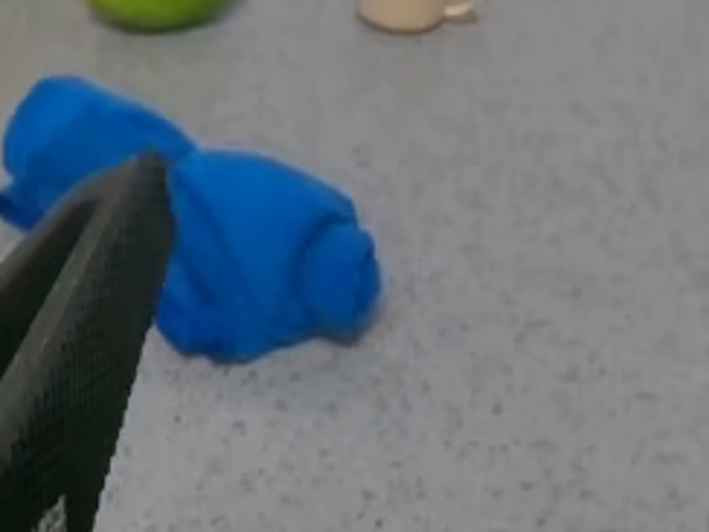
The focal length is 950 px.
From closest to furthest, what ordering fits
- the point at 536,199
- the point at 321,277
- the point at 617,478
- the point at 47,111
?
the point at 617,478 < the point at 321,277 < the point at 47,111 < the point at 536,199

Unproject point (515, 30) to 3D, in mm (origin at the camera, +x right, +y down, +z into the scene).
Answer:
(98, -142, 560)

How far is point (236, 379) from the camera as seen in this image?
362 mm

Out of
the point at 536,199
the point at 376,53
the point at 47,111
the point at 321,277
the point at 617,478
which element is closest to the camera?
the point at 617,478

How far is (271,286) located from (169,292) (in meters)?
0.039

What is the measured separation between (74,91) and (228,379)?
0.143m

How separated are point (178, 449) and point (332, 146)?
7.30 inches

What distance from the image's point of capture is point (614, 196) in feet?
1.466

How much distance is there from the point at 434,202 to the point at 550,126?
0.298 feet

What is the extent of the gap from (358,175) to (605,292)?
13.1 cm

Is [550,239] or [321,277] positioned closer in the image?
[321,277]

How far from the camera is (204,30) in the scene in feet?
1.790

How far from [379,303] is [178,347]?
3.25 inches

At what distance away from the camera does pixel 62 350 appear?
0.288ft

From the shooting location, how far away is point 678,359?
37.3 centimetres

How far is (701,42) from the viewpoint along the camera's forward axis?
1.825ft

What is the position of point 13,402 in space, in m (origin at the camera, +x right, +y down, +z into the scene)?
(-0.028, 0.011, 0.081)

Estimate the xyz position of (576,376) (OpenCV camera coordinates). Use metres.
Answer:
(0.087, 0.043, 0.364)

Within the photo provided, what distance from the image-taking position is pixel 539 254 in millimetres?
416

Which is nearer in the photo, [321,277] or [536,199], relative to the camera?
[321,277]

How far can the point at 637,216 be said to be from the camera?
0.436 meters

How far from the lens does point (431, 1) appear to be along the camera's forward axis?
0.541m

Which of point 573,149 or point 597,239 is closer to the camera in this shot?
point 597,239
